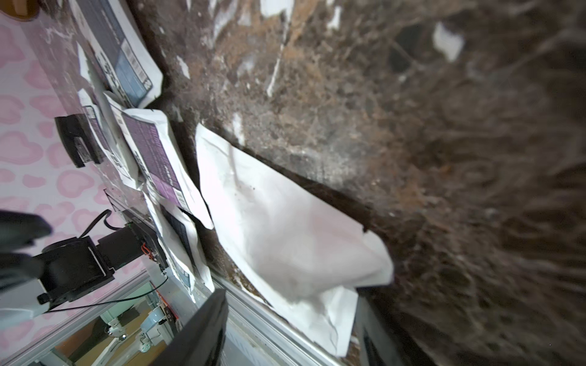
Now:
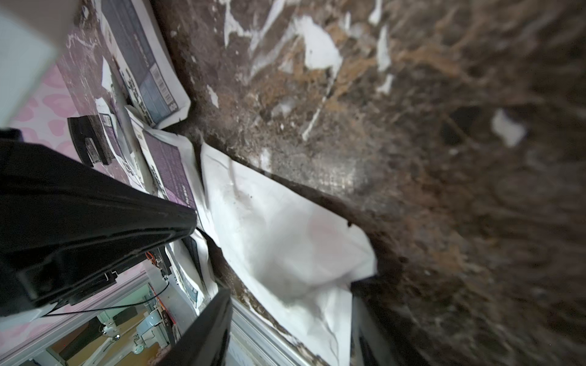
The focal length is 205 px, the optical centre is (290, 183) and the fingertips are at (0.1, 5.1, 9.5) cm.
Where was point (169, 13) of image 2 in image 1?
out of view
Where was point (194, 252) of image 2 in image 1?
[184, 236]
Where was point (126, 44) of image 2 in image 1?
[96, 23]
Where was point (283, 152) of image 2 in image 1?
[252, 114]
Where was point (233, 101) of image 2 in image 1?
[201, 68]
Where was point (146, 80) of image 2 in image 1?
[119, 59]
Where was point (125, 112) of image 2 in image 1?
[104, 98]
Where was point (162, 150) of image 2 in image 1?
[141, 131]
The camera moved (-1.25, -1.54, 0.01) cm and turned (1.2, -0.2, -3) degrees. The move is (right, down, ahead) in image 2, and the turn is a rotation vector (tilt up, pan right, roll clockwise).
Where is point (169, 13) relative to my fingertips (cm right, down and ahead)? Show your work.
Same point in image 1: out of view, so can't triangulate
Depth by eye ≈ 11.7 cm
Right of the camera ≈ -6.9 cm
Down from the camera ≈ -9.1 cm
From the fingertips = (right, down, depth) − fingertips = (-6.9, -9.1, 11.7) − (0.1, 5.1, 9.5) = (-7.0, -14.2, 2.2) cm
Between the fingers? no
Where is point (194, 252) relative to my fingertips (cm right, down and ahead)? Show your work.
Same point in image 1: (184, 236)
Lens distortion: small, but non-square pixels can throw off triangulation
Depth by eye ≈ 19.6 cm
Right of the camera ≈ -9.2 cm
Down from the camera ≈ 6.1 cm
From the fingertips = (right, down, depth) − fingertips = (-9.2, 6.1, 19.6) − (0.1, 5.1, 9.5) = (-9.3, 1.0, 10.1) cm
Between the fingers? no
